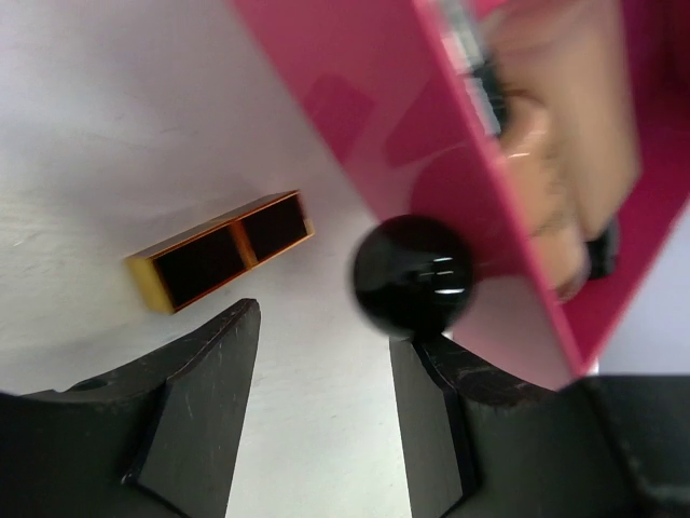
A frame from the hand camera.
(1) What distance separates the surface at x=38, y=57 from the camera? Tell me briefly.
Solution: 14.0 cm or so.
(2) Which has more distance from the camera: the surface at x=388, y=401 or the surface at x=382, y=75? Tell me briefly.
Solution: The surface at x=388, y=401, by depth.
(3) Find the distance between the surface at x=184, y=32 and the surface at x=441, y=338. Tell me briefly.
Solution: They're about 16.4 cm apart.
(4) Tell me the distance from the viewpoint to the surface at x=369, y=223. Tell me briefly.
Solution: About 26.4 cm from the camera.
